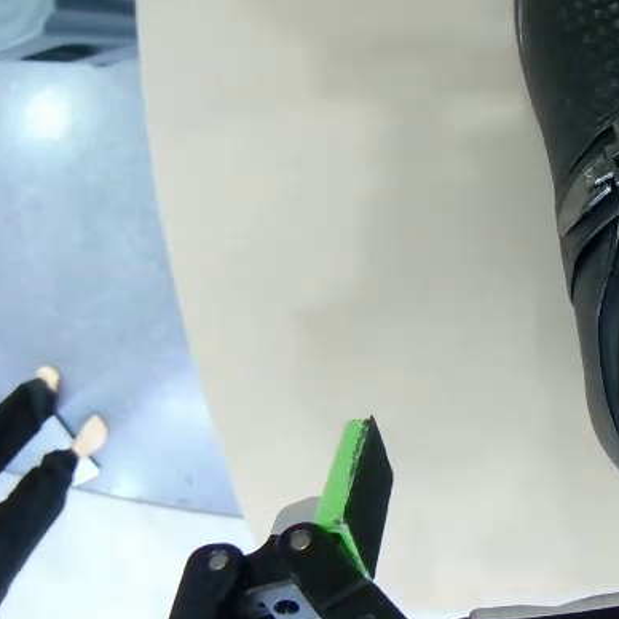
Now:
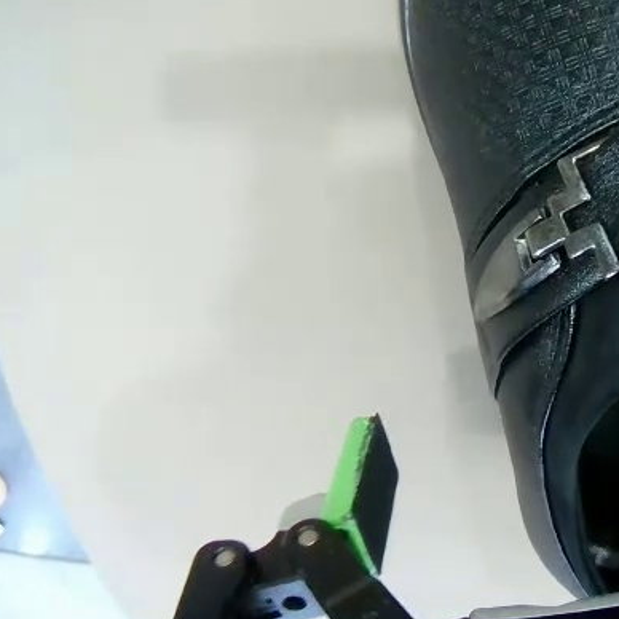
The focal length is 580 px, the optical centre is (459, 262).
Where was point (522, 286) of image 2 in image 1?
[588, 205]
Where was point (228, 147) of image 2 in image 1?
[384, 110]
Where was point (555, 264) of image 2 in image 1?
[608, 188]
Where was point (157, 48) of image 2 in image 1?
[330, 34]
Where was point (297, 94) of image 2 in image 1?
[438, 73]
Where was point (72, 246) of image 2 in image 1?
[253, 179]
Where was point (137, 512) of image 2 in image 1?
[275, 401]
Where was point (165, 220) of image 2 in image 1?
[331, 162]
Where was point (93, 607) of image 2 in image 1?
[176, 551]
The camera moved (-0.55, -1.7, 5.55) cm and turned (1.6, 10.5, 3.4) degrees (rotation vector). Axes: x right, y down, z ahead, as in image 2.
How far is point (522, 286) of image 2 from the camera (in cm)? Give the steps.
In image 1: (588, 205)
Lens distortion: small
With the camera's turn undone = (588, 205) rotated by (-1.6, -10.5, -3.4) degrees = (477, 218)
Disparity in y = 218 − 286 = -68 px
Pixels from centre = 218 − 262 = -44 px
Depth = (focal length × move down − pixels from centre × move ahead) ÷ disparity = (580 × (-1.7) − (-44) × 5.55) ÷ (-68) = (-986 − (-244.2)) ÷ (-68) = -741.8 ÷ (-68) = 10.9 cm
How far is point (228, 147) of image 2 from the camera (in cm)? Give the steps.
In image 1: (384, 110)
Lens distortion: too large to triangulate
Estimated depth ≈ 15.4 cm
